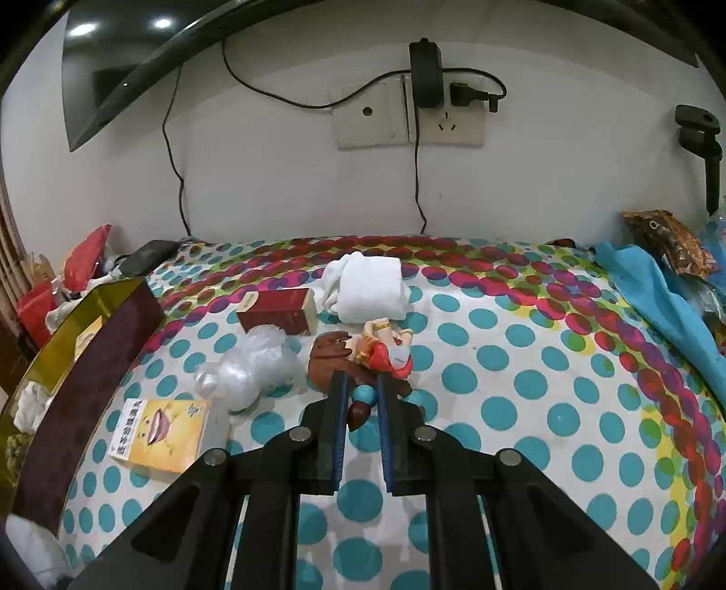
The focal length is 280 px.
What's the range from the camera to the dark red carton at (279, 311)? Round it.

Roughly 21 cm.

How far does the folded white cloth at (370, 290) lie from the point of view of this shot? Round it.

Roughly 20 cm.

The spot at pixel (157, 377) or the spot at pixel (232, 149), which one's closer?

The spot at pixel (157, 377).

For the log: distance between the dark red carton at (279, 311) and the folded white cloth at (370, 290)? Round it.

Roughly 7 cm.

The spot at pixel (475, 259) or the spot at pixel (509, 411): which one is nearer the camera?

The spot at pixel (509, 411).

